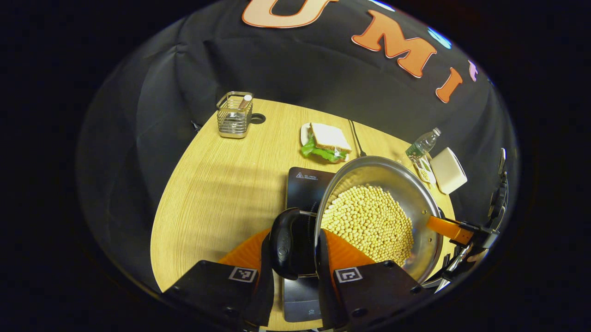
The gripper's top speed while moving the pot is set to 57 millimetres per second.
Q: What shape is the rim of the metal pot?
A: The rim of the pot is round.
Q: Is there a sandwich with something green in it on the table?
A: Yes, a sandwich with a green leafy filling is on the table.
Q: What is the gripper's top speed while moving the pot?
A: 57 millimetres per second.
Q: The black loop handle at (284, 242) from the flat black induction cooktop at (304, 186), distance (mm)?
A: About 126 millimeters
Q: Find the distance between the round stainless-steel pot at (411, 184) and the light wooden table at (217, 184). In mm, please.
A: About 353 millimeters
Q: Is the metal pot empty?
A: No, the pot has many small pale yellow pieces in it.
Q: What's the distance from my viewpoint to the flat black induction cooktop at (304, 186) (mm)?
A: About 221 millimeters
